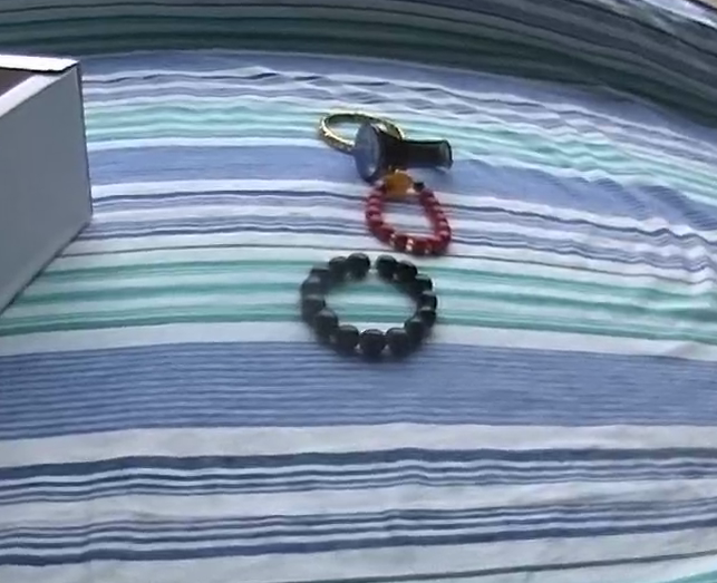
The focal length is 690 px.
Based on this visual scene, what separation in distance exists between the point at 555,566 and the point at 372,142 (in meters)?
0.290

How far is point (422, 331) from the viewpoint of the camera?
344 mm

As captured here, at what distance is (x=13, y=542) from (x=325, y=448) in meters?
0.132

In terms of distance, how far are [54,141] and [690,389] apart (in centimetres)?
37.1

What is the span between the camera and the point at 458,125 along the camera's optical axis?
1.887ft

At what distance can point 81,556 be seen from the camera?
218mm

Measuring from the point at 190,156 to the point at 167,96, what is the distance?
109mm

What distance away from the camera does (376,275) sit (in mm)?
383

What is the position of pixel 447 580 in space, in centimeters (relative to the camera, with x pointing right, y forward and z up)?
(3.7, 24.4, -10.6)

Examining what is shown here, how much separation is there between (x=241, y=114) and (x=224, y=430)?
1.036 feet

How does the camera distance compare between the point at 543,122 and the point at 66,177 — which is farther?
the point at 543,122

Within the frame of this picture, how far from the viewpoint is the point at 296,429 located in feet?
0.940

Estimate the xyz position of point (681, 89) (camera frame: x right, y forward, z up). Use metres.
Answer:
(0.412, 0.775, 0.270)

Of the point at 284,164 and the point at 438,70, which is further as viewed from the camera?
the point at 438,70

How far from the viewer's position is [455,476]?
0.284m

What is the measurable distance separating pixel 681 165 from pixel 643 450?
0.428 meters

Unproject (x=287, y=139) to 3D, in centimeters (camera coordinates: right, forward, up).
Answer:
(-4.8, 49.9, 11.2)

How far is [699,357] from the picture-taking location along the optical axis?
0.398m

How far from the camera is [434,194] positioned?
0.470m

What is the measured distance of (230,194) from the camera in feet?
1.390

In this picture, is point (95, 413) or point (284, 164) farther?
point (284, 164)

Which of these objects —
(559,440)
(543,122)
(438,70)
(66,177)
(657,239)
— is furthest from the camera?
(438,70)

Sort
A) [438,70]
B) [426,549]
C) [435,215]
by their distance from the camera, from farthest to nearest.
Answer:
[438,70] → [435,215] → [426,549]
